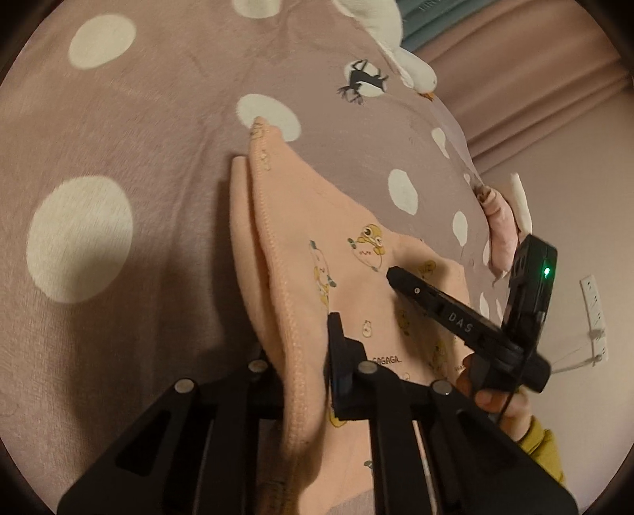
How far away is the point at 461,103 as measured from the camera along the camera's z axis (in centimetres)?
87.2

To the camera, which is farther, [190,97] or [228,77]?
[228,77]

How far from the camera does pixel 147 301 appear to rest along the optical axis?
8.7 cm

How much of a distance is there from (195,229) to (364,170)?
0.199 meters

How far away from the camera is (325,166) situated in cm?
21.2

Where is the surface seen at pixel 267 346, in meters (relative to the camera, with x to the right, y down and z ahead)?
(-0.019, 0.032, 0.084)

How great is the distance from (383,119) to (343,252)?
0.734 feet

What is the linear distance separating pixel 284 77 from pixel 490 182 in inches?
58.14

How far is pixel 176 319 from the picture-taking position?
93mm

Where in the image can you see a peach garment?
[293,237]

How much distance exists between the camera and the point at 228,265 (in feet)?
0.394

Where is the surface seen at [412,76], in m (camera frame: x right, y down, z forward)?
(0.292, -0.564, 0.553)

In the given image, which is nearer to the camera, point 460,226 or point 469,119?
point 460,226

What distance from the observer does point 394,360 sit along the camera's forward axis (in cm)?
17.1

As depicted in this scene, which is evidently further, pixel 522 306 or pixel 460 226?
pixel 460 226

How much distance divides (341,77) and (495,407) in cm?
37.4

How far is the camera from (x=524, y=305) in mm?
119

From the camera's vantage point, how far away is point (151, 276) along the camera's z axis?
92 millimetres

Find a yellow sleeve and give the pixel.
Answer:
(543,449)
